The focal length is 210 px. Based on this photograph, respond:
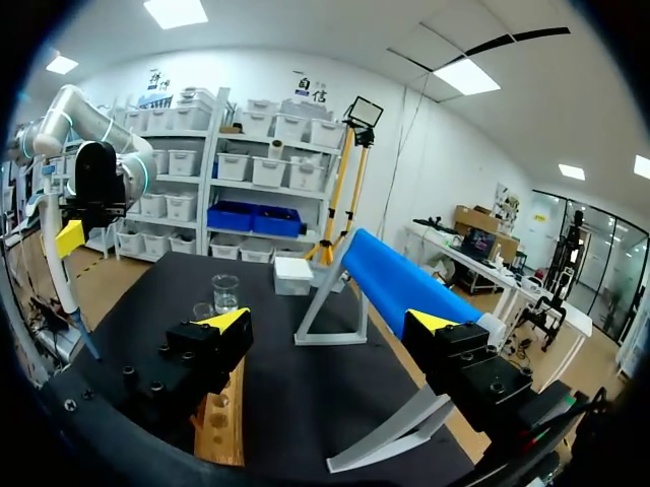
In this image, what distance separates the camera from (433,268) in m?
2.732

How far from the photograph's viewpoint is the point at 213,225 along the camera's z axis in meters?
1.700

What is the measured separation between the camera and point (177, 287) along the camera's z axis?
0.482 m

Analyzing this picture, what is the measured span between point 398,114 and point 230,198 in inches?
90.62

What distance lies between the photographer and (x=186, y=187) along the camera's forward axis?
6.378ft

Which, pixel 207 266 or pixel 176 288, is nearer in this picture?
pixel 176 288

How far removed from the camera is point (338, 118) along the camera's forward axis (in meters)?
2.191

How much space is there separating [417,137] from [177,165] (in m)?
2.813

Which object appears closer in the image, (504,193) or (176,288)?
(176,288)

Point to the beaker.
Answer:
(226,291)

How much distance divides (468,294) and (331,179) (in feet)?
8.185

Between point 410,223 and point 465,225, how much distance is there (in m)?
1.192

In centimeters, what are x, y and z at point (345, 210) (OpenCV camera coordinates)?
(19.3, -30.9, 249.8)

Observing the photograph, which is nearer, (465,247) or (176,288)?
(176,288)

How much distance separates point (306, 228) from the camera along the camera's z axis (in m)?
2.012

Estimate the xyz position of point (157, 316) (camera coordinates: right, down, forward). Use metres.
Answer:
(-0.396, 0.183, 0.352)

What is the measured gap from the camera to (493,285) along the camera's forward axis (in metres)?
2.640

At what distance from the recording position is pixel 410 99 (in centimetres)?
228.3
